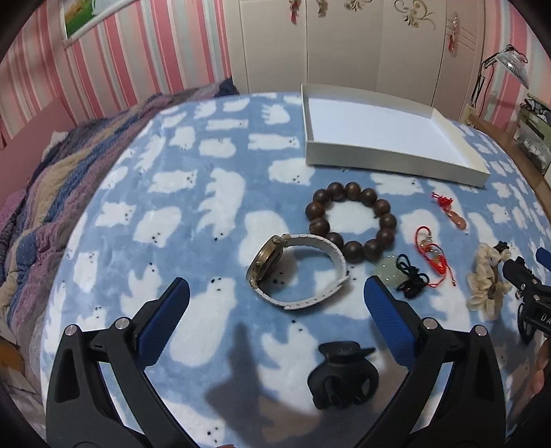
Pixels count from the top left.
- the camera and the surface at x=242, y=252 more than 400 mm apart?
- no
- The surface at x=273, y=103 and the surface at x=226, y=146: which is further from the camera?
- The surface at x=273, y=103 is further.
- What depth does the camera see the surface at x=178, y=281 at, in mm? No need to be exact.
- Looks like 104 mm.
- Which of the surface at x=416, y=238 and the surface at x=359, y=154 is at the front, depth-wise?
- I'd say the surface at x=416, y=238.
- Give me the depth of the surface at x=407, y=301. Report lengths in mm. No need to be exact.
- Maybe 153 mm.
